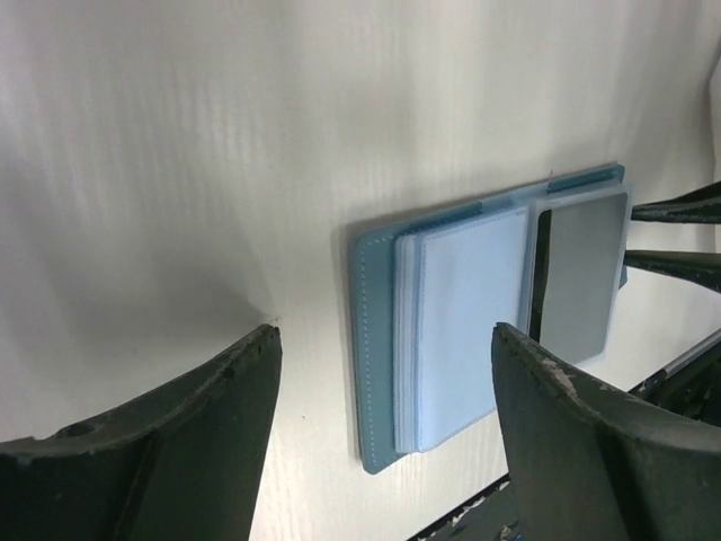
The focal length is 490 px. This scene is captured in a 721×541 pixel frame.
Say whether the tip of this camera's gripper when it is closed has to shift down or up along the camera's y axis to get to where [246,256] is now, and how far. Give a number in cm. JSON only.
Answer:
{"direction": "up", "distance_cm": 2.3}

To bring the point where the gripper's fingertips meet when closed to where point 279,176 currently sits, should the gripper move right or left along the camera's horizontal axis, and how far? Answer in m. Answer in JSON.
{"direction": "left", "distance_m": 0.030}

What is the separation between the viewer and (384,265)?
0.551 ft

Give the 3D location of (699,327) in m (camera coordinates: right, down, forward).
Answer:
(0.274, 0.046, 0.373)

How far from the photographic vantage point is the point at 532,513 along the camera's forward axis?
0.337 ft

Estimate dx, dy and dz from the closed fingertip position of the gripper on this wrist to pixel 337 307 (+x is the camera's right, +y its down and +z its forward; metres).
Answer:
(-0.015, -0.007, 0.017)

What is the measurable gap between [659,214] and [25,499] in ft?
0.797

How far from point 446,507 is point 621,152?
20.0 centimetres

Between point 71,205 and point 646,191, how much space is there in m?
0.265

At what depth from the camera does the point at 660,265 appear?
0.710 feet

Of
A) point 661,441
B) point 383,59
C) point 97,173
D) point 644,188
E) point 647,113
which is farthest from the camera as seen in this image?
point 644,188

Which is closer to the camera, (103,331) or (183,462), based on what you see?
(183,462)

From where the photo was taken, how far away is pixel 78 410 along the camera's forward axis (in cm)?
13.1

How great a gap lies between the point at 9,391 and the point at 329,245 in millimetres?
90

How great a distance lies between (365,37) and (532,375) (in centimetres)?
10.4

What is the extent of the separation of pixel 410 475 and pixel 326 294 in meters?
0.110

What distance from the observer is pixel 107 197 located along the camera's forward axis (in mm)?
118

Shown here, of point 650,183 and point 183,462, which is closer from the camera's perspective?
point 183,462

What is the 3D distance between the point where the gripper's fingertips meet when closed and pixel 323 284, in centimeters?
2.7

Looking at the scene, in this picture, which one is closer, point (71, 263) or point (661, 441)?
point (661, 441)

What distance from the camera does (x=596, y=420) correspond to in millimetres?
73

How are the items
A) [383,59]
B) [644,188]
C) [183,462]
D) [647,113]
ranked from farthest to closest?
[644,188] > [647,113] > [383,59] > [183,462]

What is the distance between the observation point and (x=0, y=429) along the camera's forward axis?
0.122 m

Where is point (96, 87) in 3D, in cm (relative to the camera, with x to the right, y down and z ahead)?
(-5.8, -4.0, 11.0)

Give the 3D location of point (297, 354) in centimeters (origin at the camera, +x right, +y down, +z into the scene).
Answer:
(-2.0, 2.8, 16.4)

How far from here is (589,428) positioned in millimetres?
72

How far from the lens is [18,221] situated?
0.110m
